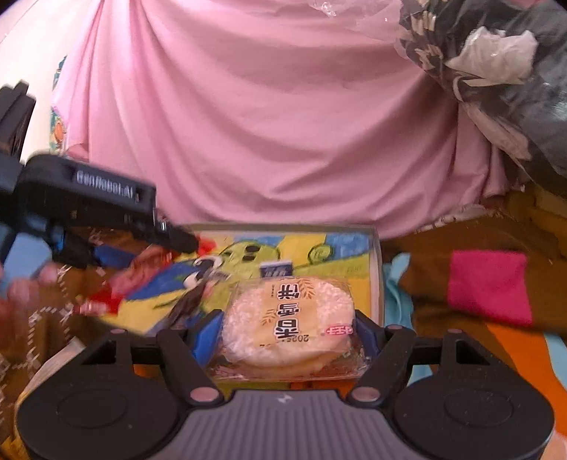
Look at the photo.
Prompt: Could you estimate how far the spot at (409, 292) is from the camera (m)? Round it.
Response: The z-distance from the camera to the spot at (409, 292) is 0.27 m.

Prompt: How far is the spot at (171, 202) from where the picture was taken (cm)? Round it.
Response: From the lens, the spot at (171, 202) is about 49 cm away.

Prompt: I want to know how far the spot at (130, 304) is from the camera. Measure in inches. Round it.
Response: Measured from the camera, the spot at (130, 304) is 13 in away.

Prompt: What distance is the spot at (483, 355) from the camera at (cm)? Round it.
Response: The estimated depth of the spot at (483, 355) from the camera is 6 cm.

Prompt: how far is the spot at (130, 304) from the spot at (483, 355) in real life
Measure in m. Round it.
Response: The distance of the spot at (483, 355) from the spot at (130, 304) is about 0.39 m.

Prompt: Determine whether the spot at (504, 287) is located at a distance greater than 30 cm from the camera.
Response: No

